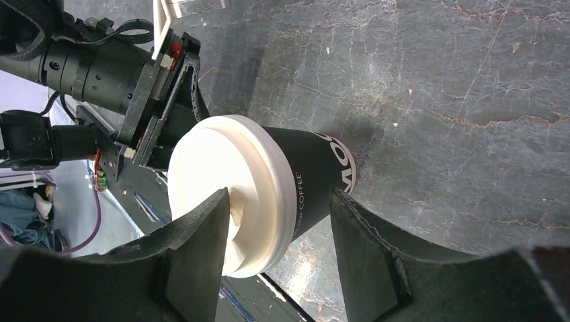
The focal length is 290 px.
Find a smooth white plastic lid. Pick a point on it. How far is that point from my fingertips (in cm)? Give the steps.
Where the fingertips would meet: pixel (280, 194), depth ~ 15.0 cm
Smooth white plastic lid: pixel (228, 155), depth ~ 13.9 cm
Forward = object depth - fingertip depth = 13.9 - 15.0 = -1.1 cm
Right of the fingertips ~ -2.5 cm
Down from the fingertips ~ -2.0 cm
Total distance = sqrt(forward**2 + right**2 + down**2) = sqrt((-1.1)**2 + (-2.5)**2 + (-2.0)**2) = 3.4 cm
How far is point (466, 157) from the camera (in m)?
0.179
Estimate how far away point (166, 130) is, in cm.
23.9
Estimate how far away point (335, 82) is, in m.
0.229
